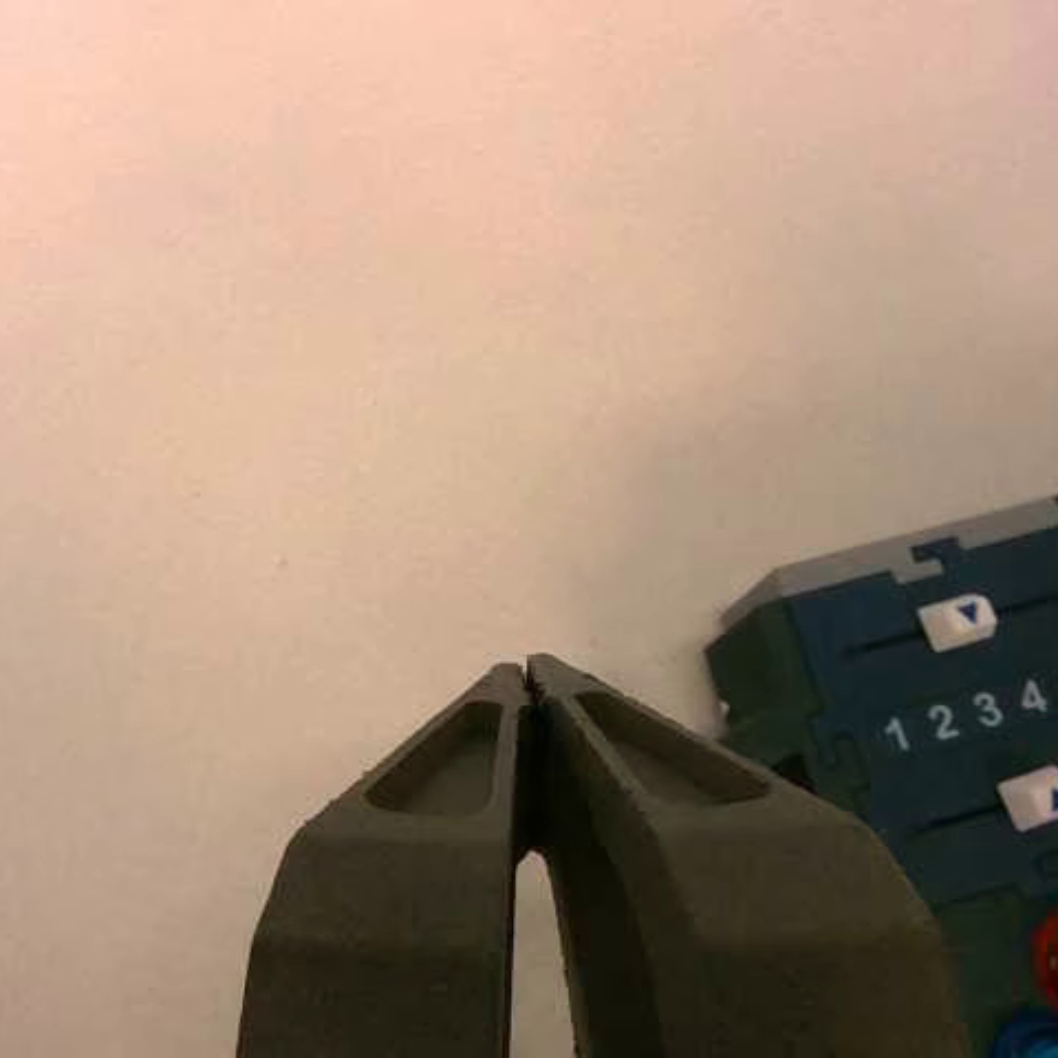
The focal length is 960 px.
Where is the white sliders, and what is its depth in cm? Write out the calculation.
Pixel: (962, 624)
Opposite edges: (922, 632), (994, 612)
Apparent size = √((994 - 922)² + (632 - 612)²) = 75 px
Physical size ≈ 2.2 cm
Depth = focal length · physical size / apparent size = 960 · 2.2 / 75 = 28.2 cm
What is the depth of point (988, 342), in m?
0.425
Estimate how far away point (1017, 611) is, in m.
0.302
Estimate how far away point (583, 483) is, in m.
0.410
